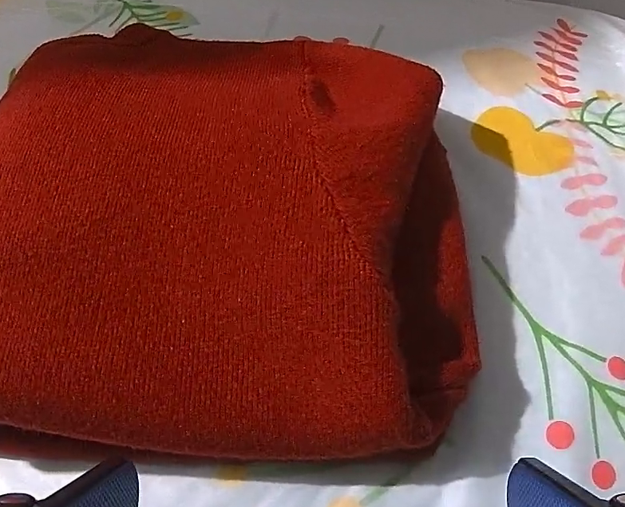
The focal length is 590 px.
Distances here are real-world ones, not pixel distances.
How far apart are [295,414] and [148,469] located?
69 mm

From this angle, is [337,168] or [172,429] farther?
[337,168]

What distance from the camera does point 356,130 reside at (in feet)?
0.843

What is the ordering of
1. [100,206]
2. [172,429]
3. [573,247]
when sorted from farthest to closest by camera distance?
[573,247], [100,206], [172,429]

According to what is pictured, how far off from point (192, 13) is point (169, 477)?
0.344m

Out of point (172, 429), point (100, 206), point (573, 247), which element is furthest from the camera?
point (573, 247)

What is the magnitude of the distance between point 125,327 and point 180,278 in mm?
27

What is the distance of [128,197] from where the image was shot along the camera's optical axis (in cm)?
23.2

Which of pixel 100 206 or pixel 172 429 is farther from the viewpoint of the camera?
pixel 100 206

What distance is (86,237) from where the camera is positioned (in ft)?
0.718

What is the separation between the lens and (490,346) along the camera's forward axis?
247 mm

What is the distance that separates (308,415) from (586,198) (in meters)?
0.212

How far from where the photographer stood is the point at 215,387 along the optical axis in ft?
0.629

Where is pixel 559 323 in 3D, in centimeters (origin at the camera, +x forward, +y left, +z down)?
(25.5, -11.3, 3.0)

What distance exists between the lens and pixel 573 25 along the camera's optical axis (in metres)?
0.429

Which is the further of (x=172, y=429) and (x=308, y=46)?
(x=308, y=46)

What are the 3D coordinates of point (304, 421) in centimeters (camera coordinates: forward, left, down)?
(18.8, 0.3, 5.4)

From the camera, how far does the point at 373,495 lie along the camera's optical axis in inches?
8.15

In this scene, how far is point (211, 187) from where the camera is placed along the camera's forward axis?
237 mm

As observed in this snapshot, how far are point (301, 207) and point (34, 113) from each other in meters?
0.141

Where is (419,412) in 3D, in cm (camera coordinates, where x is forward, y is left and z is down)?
(18.7, -3.5, 5.2)

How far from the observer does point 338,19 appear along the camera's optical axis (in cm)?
41.5

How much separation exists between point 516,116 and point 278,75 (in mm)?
151
